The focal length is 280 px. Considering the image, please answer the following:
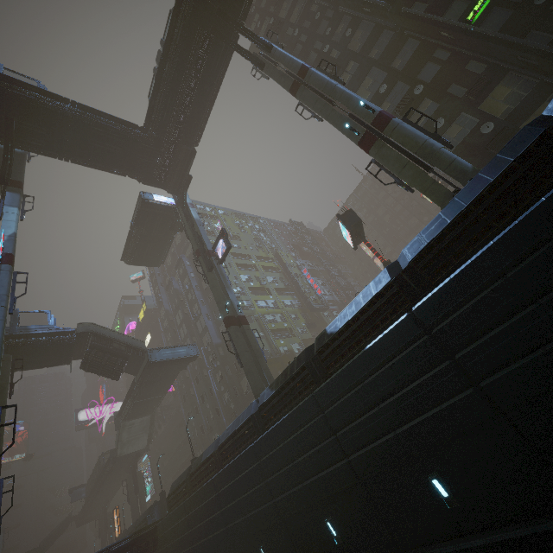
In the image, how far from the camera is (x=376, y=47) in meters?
24.1

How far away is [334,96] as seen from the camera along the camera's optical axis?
18.2m

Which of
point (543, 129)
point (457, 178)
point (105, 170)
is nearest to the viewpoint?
point (543, 129)

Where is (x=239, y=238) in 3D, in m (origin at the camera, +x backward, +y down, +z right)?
(-58.38, -7.94, -7.75)

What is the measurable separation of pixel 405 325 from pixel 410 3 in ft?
81.1

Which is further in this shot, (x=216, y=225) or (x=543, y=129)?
(x=216, y=225)

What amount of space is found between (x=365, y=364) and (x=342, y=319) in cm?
237

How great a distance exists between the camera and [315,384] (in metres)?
13.1

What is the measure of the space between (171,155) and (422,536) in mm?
34447

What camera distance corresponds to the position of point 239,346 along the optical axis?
74.2ft

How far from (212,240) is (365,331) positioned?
4526cm

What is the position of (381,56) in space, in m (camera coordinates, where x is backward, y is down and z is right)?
(-23.48, -18.68, 8.92)

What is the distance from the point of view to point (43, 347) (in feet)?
88.7

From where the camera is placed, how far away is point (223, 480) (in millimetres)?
17859

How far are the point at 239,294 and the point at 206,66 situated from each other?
2788cm

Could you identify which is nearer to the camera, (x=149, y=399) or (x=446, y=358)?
(x=446, y=358)

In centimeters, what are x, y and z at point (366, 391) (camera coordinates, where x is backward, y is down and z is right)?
(-1067, 445, 349)

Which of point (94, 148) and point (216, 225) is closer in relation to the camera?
point (94, 148)

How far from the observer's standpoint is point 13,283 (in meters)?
17.3

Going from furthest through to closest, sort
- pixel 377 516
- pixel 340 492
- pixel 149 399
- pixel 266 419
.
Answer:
pixel 149 399 → pixel 266 419 → pixel 340 492 → pixel 377 516

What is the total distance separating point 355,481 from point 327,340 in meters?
5.49

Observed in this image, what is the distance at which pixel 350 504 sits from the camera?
11.2 m

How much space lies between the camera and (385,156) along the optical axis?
49.9 feet
